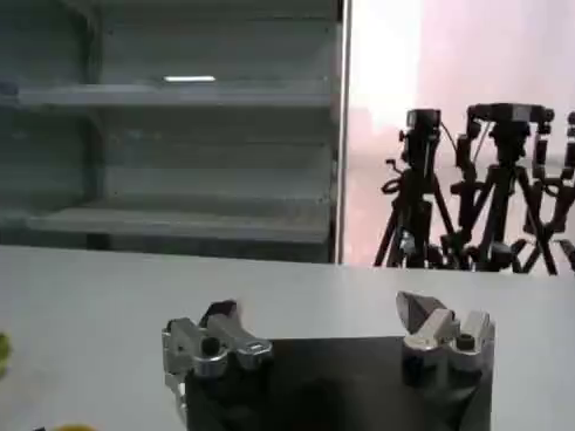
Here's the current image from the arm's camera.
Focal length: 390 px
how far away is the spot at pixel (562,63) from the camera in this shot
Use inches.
54.1 inches

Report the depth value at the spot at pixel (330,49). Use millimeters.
1336 millimeters

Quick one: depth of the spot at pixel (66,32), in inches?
52.7 inches

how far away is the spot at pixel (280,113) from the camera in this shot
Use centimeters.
136.4 centimeters

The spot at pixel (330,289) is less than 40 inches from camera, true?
yes

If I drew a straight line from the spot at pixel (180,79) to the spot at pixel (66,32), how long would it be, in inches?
14.9 inches

